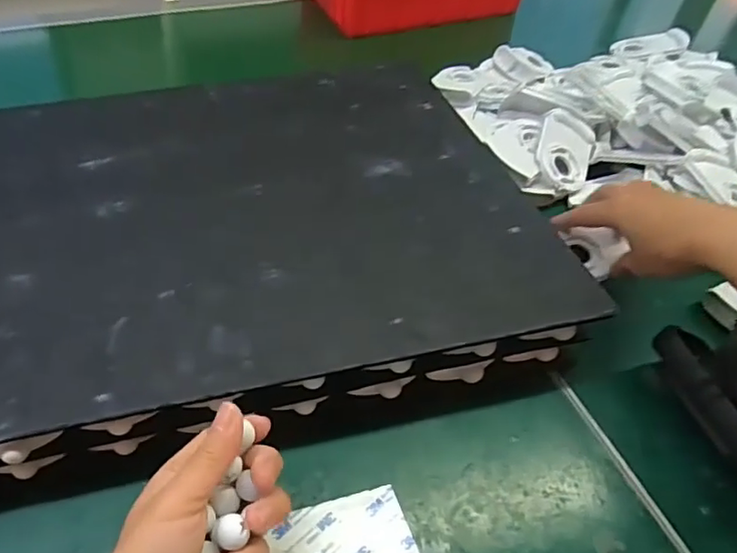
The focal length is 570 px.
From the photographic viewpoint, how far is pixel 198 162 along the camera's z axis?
47.4cm

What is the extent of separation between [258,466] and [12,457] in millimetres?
149

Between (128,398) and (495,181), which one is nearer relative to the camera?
(128,398)

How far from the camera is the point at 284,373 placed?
33.8cm

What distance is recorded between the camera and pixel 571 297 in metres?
0.407

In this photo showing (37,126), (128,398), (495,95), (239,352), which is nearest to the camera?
(128,398)

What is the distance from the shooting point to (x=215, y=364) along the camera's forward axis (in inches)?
13.09

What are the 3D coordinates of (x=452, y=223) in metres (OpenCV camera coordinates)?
(0.061, -0.039, 0.458)

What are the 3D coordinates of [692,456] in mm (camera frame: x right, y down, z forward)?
(209, 120, 399)

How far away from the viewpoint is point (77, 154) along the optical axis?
462 mm

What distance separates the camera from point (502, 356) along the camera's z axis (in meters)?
0.431

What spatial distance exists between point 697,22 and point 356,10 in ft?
3.032

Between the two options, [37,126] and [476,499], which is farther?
[37,126]

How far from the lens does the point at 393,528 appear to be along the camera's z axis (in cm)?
33.6

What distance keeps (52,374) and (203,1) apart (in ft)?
3.628

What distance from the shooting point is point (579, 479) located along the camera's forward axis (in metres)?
0.377

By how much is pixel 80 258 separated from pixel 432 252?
0.256 meters

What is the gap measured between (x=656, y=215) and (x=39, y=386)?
0.420 m

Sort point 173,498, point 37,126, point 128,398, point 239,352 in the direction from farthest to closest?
point 37,126
point 239,352
point 128,398
point 173,498

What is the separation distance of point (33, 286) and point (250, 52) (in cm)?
112.1

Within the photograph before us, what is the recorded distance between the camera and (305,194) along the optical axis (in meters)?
0.462

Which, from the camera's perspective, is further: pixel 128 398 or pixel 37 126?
pixel 37 126

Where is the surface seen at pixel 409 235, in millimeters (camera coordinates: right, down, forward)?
(28, -29, 445)
